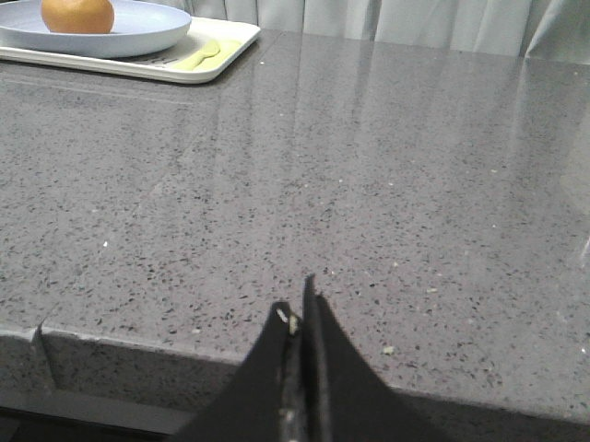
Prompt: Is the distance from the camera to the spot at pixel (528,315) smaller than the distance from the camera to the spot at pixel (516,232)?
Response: yes

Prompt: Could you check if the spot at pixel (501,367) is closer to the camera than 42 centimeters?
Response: yes

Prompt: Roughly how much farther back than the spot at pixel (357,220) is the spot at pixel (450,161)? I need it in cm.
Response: 8.1

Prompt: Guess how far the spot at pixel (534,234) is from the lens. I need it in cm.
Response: 27.0

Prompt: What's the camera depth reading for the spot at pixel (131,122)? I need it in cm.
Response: 35.9

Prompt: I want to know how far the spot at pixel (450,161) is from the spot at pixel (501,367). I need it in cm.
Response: 19.7

